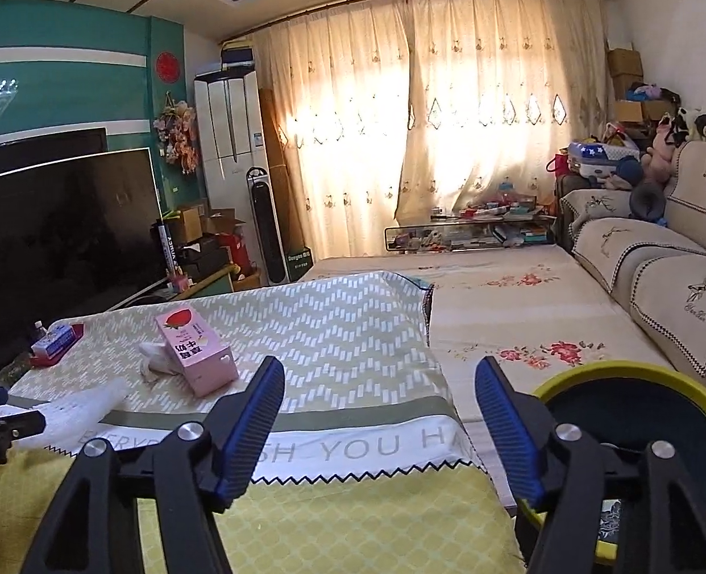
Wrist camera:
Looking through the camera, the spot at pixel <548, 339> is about 114.6 centimetres away.
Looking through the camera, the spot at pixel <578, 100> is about 201.0 centimetres away.
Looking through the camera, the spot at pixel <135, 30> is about 162.0 centimetres away.
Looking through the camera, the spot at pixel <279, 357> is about 34.9 centimetres away.
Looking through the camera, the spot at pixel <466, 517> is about 15.3 centimetres away.
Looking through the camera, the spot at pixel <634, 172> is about 152.7 centimetres away.
